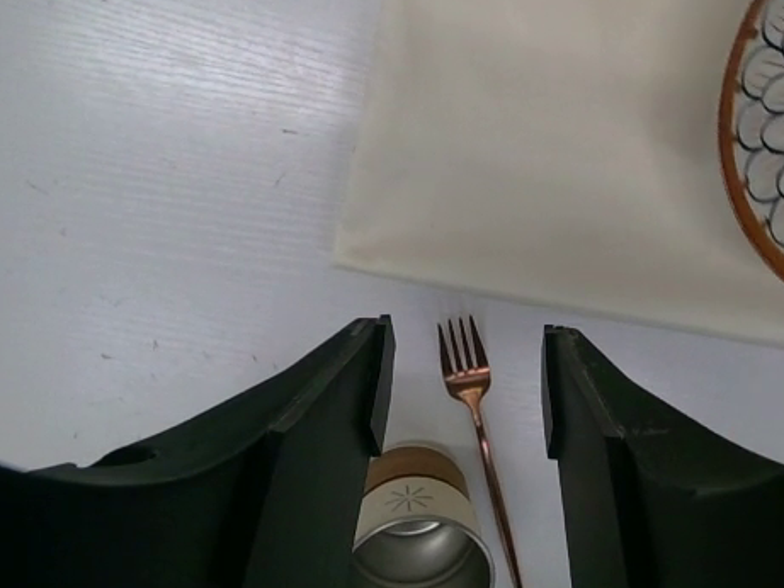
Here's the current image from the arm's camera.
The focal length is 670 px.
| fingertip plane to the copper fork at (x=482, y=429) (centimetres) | 9 |
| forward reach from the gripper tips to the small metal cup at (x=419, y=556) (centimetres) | 3 |
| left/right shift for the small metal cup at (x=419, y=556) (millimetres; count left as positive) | 35 |
